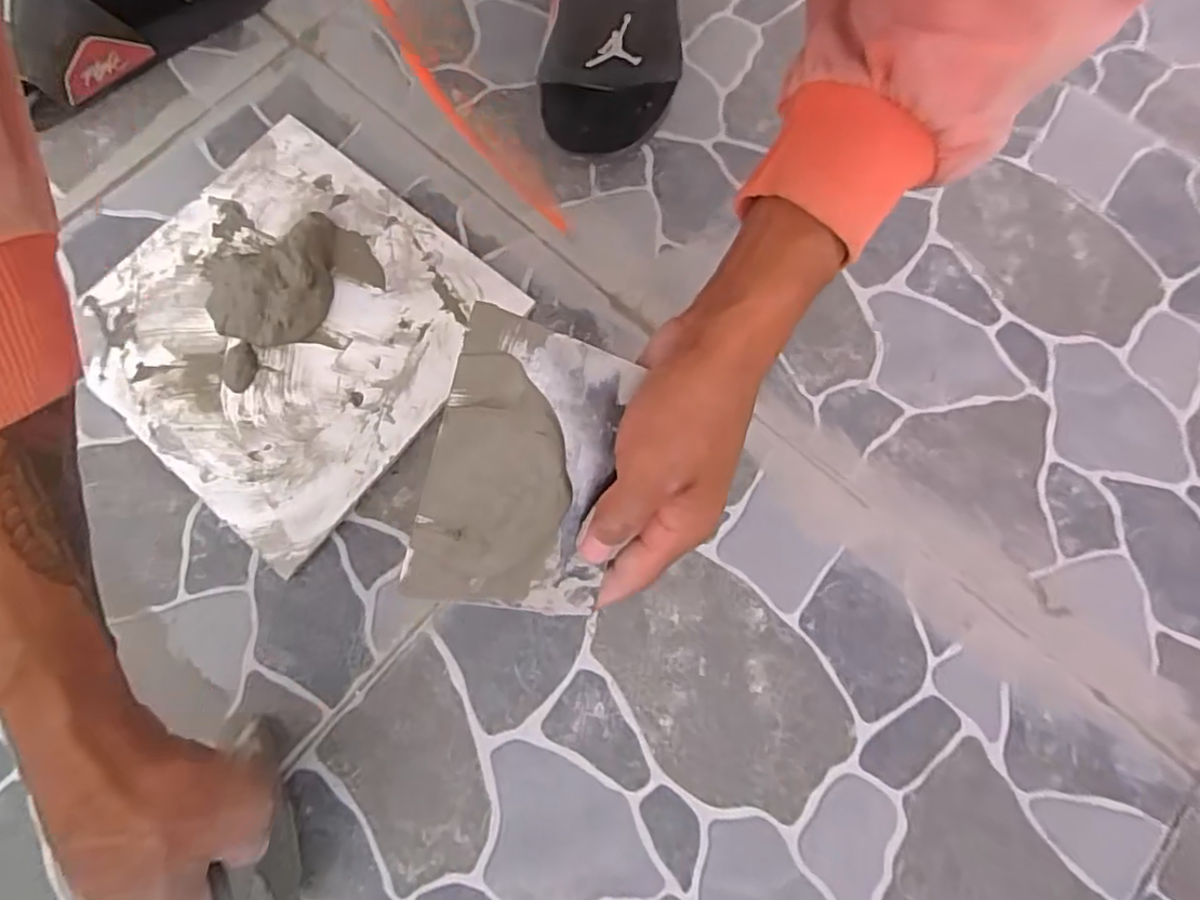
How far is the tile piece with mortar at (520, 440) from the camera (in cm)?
31.1
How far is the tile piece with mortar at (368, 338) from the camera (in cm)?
47.8
